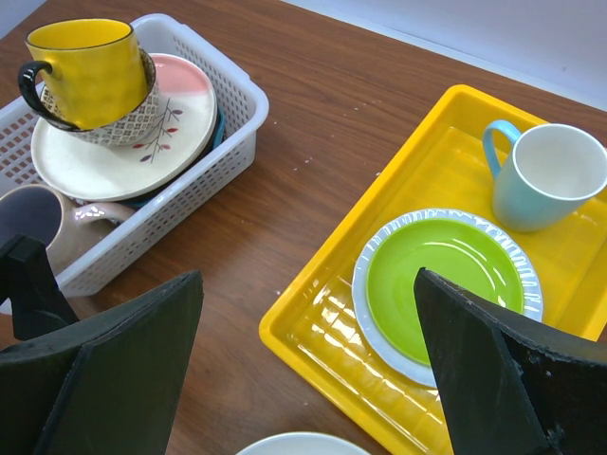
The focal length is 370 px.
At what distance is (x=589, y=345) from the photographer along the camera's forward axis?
0.241 feet

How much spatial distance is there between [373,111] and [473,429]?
47.5 cm

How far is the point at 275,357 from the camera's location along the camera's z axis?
0.403 m

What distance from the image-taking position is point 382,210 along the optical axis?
0.440m

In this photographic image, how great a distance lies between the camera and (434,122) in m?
0.428

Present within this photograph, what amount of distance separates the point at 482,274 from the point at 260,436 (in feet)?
0.920

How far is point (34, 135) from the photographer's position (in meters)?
0.410

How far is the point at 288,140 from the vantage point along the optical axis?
0.513m

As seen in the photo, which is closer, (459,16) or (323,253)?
(323,253)

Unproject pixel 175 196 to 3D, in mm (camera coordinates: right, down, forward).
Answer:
(-146, -40, 403)

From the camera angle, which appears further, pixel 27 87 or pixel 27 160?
pixel 27 160

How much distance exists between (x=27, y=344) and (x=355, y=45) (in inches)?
23.47

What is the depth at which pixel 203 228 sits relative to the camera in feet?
1.559

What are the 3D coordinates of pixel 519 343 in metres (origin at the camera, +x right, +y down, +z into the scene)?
(0.042, 0.023, 0.075)

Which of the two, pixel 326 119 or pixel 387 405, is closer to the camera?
pixel 387 405

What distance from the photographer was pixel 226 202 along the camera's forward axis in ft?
1.596

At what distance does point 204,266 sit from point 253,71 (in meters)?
0.316

